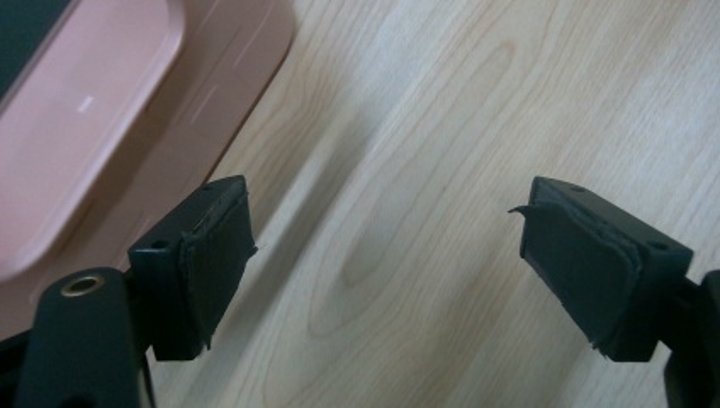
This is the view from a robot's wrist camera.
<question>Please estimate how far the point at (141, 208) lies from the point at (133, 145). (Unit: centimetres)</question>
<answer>About 2.6 cm.</answer>
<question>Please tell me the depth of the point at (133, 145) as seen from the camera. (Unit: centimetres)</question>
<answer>About 11.0 cm.</answer>
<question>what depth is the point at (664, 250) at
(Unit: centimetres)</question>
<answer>About 6.4 cm.</answer>
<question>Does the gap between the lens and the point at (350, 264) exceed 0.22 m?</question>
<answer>No.</answer>
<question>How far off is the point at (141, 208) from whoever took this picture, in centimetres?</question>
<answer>About 12.6 cm.</answer>
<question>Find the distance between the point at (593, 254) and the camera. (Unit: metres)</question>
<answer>About 0.075 m.</answer>
